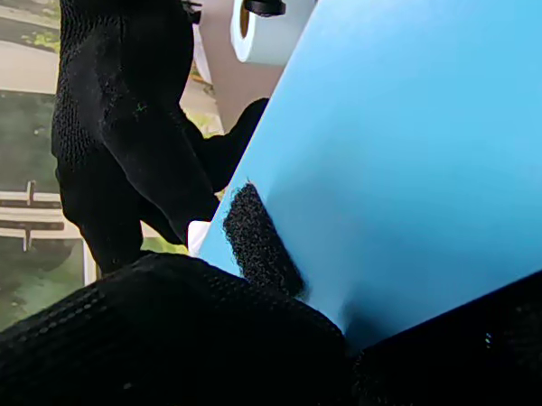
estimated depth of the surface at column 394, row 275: 8.6 centimetres
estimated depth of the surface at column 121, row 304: 7.1 centimetres
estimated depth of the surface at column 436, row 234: 7.7 centimetres
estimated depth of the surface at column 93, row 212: 24.3 centimetres
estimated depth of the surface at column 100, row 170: 23.2 centimetres
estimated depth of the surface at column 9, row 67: 86.8 centimetres
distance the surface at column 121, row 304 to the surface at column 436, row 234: 4.8 centimetres
